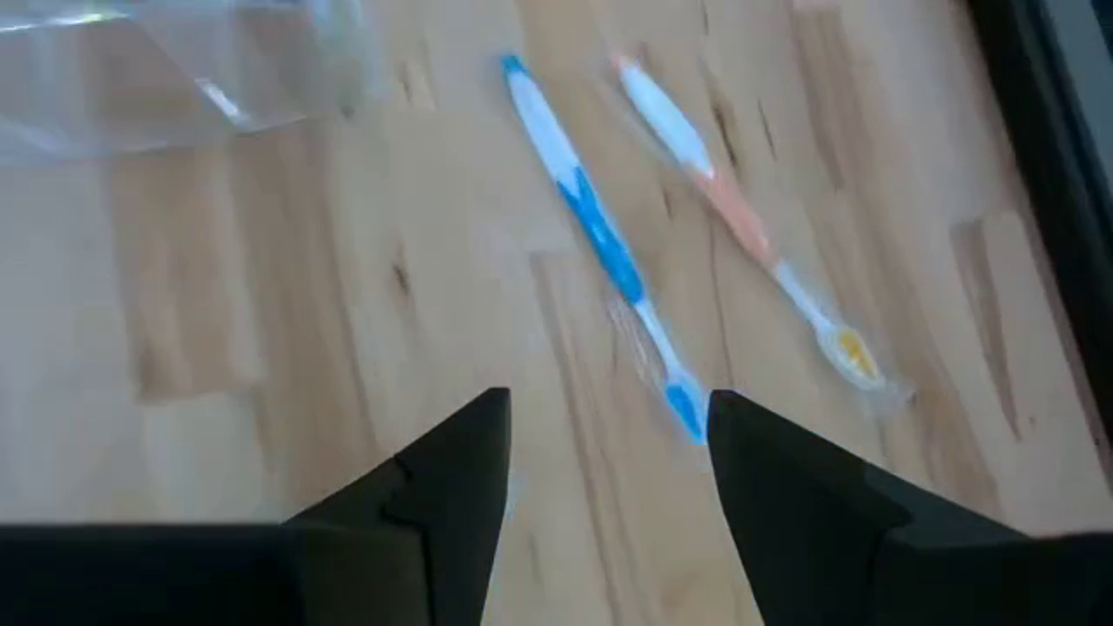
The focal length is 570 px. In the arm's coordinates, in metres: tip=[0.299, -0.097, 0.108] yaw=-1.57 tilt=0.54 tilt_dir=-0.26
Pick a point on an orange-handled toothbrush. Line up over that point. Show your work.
Orange-handled toothbrush: pixel (739, 209)
Spot straight below the gripper: (537, 408)
Offset right in the image ≈ 0.089 m
Offset up in the image ≈ 0.087 m
Image right, in the arm's axes = (cos(yaw), sin(yaw)) = (cos(-1.57), sin(-1.57)) = (0.001, -1.000)
Image up, in the arm's axes = (-sin(yaw), cos(yaw)) = (1.000, 0.001)
Move = offset right · image right + offset up · image up = 0.089 · (0.001, -1.000) + 0.087 · (1.000, 0.001) = (0.087, -0.089) m
New position = tip + move = (0.299, -0.097) + (0.087, -0.089) = (0.386, -0.186) m
Distance to move = √(0.087² + (-0.089)²) = 0.124 m
Lined up to begin with (within 0.02 m)? 0.124 ≥ 0.02, so no
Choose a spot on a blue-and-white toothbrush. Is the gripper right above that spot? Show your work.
Blue-and-white toothbrush: pixel (602, 242)
Spot straight below the gripper: (537, 408)
Offset right in the image ≈ 0.027 m
Offset up in the image ≈ 0.069 m
Image right, in the arm's axes = (cos(yaw), sin(yaw)) = (cos(-1.57), sin(-1.57)) = (0.001, -1.000)
Image up, in the arm's axes = (-sin(yaw), cos(yaw)) = (1.000, 0.001)
Move = offset right · image right + offset up · image up = 0.027 · (0.001, -1.000) + 0.069 · (1.000, 0.001) = (0.069, -0.027) m
New position = tip + move = (0.299, -0.097) + (0.069, -0.027) = (0.368, -0.124) m
Distance to move = √(0.069² + (-0.027)²) = 0.074 m
Lined up (within 0.02 m)? 0.074 ≥ 0.02, so no
